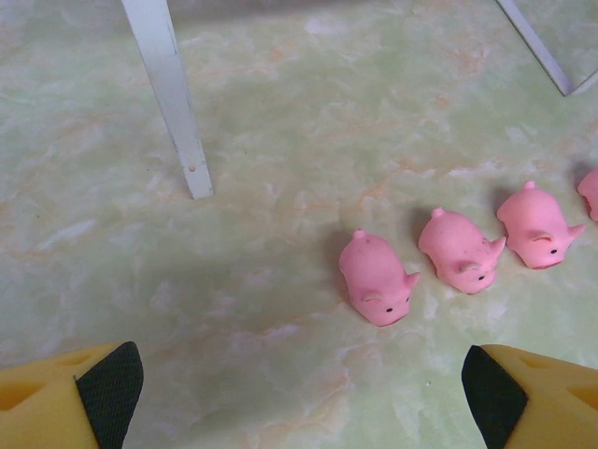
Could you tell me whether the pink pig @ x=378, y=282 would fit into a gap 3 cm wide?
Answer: No
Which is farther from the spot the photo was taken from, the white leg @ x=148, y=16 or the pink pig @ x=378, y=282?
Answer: the pink pig
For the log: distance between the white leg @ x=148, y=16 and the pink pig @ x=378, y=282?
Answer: I'd say 14.1 cm.
